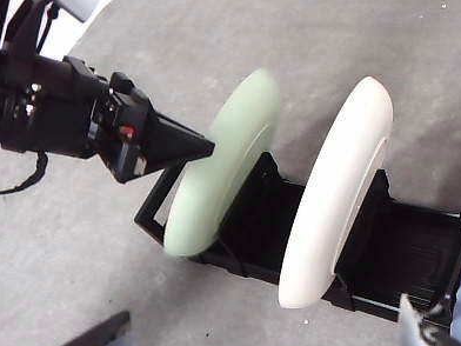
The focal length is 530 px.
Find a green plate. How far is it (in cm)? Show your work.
Location: (227, 166)
Opposite edges: (170, 254), (273, 77)
Size in the image = √((273 − 170)² + (254 − 77)²) = 205 px
Actual size ≈ 18.1 cm
Depth = focal length × actual size / size in the image = 530 × 18.1 / 205 = 46.8 cm
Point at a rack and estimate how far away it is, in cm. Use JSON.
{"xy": [402, 253], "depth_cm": 49.1}
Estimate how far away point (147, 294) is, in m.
0.595
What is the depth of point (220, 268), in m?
0.575
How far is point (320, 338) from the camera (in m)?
0.489
